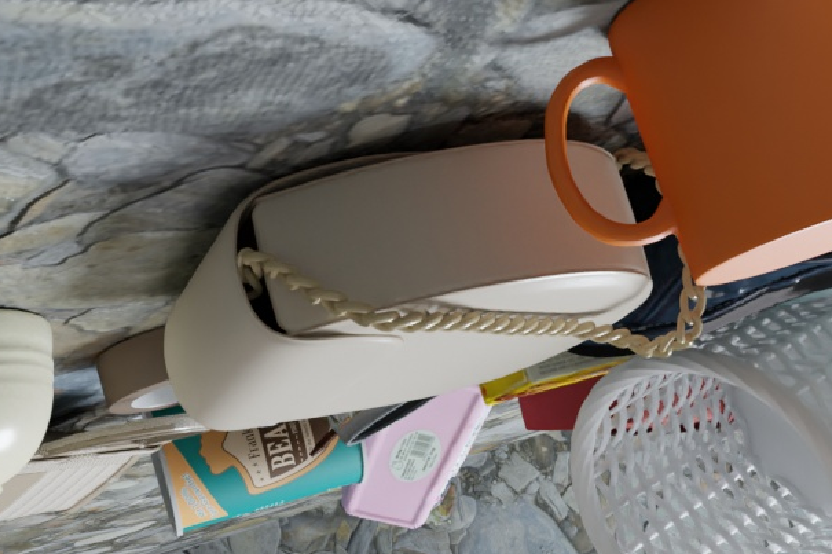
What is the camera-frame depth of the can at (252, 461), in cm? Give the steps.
Edges: (164, 499), (359, 445)
Physical size parallel to the image plane ~ 15.0 cm
Apparent size = sqrt((359 - 164)**2 + (499 - 445)**2) = 202 px
Focal length ~ 1260 px
Distance from the camera = focal length * physical size / apparent size = 1260 * 15.0 / 202 = 93.6 cm
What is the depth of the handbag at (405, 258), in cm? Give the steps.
Edges: (162, 353), (647, 254)
Physical size parallel to the image plane ~ 23.1 cm
Apparent size = sqrt((647 - 162)**2 + (353 - 254)**2) = 495 px
Distance from the camera = focal length * physical size / apparent size = 1260 * 23.1 / 495 = 58.8 cm
